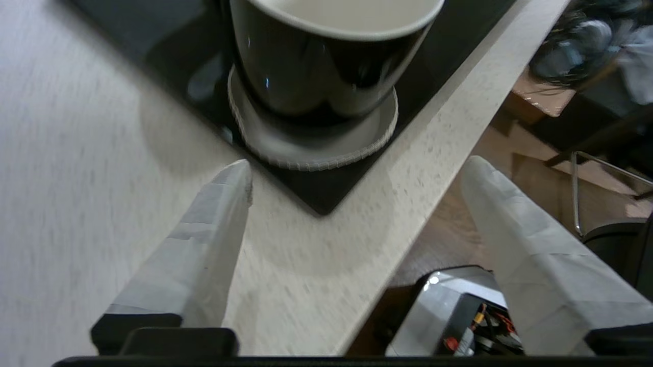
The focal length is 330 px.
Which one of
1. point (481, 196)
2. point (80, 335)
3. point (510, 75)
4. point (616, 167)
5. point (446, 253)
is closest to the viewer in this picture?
point (481, 196)

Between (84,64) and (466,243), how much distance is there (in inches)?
43.97

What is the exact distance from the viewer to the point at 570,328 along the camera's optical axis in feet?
0.235

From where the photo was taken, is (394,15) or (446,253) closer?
(394,15)

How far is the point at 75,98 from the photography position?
20.3 cm

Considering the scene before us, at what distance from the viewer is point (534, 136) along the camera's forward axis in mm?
1405

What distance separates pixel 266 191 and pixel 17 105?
15.8cm

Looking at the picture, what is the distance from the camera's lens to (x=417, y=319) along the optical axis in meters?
0.761

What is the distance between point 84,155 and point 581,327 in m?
0.233

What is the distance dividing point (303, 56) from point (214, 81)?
121 mm

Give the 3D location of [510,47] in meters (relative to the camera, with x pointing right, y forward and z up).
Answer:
(0.163, 0.291, 0.126)

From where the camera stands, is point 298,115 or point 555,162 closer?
point 298,115

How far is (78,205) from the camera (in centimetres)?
17.7

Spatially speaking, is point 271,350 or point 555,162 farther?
point 555,162

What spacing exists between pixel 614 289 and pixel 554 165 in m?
1.549

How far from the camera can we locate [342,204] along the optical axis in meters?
0.201

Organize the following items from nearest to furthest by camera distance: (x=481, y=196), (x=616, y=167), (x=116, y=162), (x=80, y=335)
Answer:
(x=481, y=196) < (x=80, y=335) < (x=116, y=162) < (x=616, y=167)

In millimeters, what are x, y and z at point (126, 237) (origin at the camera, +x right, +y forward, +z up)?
(-107, 174, -26)

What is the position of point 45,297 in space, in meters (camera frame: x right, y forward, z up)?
(-0.135, 0.156, -0.053)

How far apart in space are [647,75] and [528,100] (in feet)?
1.158

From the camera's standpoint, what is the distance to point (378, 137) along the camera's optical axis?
0.205m

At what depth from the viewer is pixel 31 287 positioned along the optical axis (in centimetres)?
15.7

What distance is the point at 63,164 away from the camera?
0.606 feet
